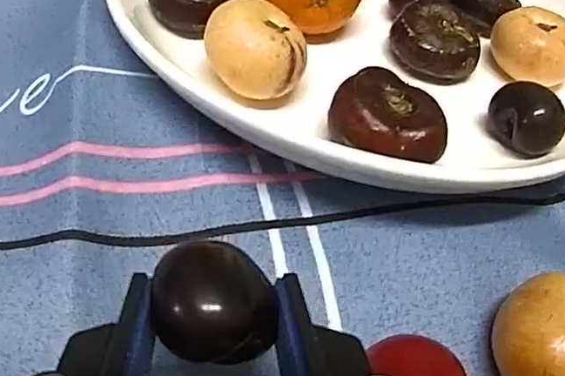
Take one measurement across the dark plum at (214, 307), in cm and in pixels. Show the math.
Physical size ≈ 2.6 cm
Opposite edges: (214, 241), (214, 364)
Apparent size = 364 − 241 = 123 px
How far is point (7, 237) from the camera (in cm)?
16.0
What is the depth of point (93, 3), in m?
0.232
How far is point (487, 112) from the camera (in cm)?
20.9
